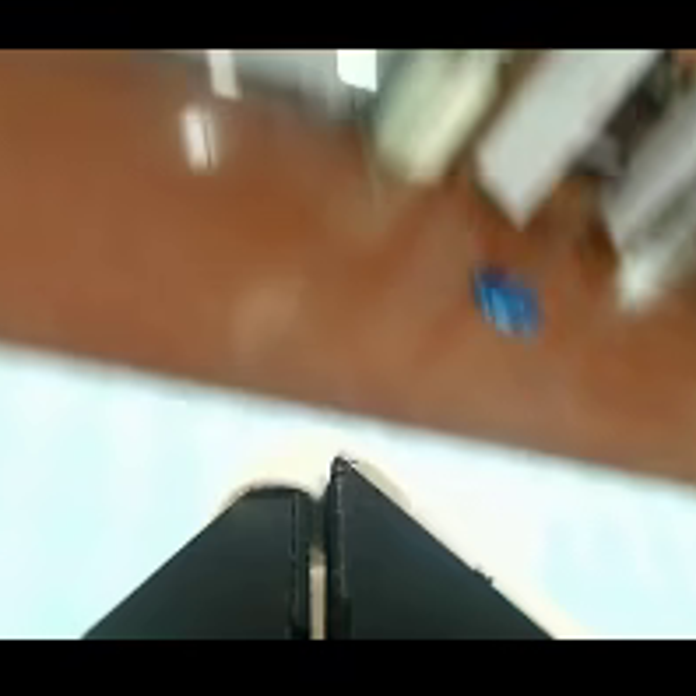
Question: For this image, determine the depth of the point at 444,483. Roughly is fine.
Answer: 83 centimetres

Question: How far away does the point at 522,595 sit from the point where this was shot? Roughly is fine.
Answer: 77 centimetres

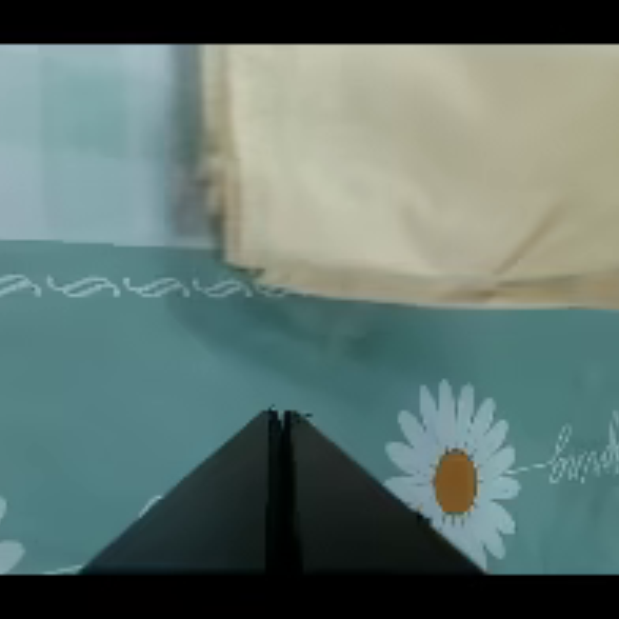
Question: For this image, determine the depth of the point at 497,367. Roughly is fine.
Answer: 49 centimetres

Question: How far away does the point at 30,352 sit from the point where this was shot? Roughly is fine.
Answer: 30 centimetres

